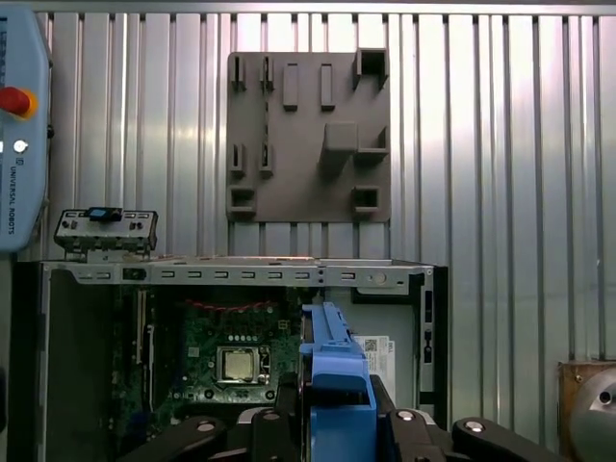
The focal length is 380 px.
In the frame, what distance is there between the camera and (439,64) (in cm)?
49.6

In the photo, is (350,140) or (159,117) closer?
(350,140)

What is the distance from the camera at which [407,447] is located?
0.095 m

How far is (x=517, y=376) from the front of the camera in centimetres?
48.7

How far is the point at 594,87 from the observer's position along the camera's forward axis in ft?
1.638

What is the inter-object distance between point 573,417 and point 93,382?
569mm

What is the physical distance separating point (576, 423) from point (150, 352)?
1.668ft

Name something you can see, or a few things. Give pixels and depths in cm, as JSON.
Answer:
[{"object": "teach pendant", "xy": [19, 126], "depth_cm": 44.2}]

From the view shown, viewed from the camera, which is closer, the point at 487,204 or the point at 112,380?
the point at 112,380

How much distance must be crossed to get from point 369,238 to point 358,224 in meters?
0.022

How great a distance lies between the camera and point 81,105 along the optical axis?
1.598 feet

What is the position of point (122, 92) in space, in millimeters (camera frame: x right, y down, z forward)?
(-240, -185, 488)

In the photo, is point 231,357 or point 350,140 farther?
point 231,357

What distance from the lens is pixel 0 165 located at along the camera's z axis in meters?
0.443

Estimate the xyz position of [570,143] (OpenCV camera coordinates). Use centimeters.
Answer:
(34.5, -12.1, 49.6)

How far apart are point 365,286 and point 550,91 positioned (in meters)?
0.403

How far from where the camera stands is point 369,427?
4.61 inches

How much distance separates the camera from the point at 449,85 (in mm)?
496
